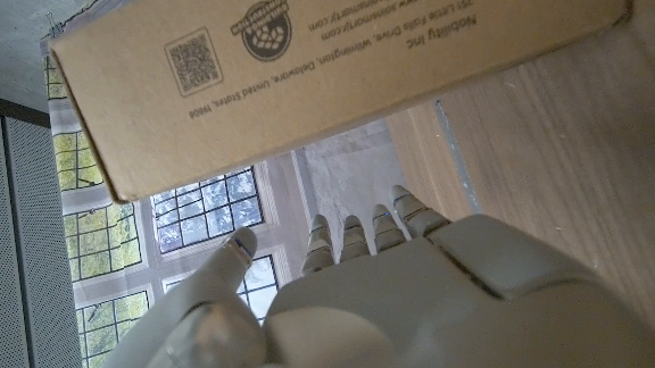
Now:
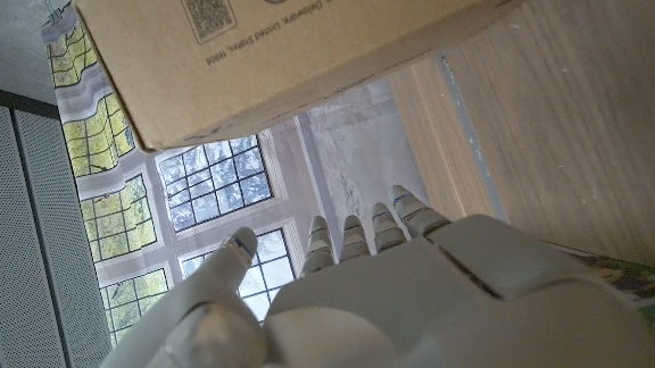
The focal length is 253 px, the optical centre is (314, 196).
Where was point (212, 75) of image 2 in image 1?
[194, 129]
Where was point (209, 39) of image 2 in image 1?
[194, 92]
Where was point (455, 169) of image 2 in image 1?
[449, 209]
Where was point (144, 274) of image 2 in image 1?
[126, 295]
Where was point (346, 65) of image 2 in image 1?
[338, 127]
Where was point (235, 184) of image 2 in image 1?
[226, 207]
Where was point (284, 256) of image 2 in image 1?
[272, 284]
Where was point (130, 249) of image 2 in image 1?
[112, 268]
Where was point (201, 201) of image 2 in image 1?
[190, 223]
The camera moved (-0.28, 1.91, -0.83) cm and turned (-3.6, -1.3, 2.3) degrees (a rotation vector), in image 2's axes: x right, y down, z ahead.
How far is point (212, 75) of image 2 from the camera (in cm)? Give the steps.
Same point in image 1: (194, 129)
Lens distortion: small, but non-square pixels can throw off triangulation
Depth by eye ≈ 11.2 cm
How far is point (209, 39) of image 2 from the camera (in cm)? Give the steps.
Same point in image 1: (194, 92)
Lens distortion: small, but non-square pixels can throw off triangulation
Depth by eye ≈ 10.9 cm
